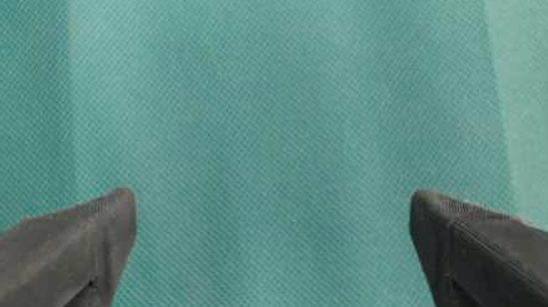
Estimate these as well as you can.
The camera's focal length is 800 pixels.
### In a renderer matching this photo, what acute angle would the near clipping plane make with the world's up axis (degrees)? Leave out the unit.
80

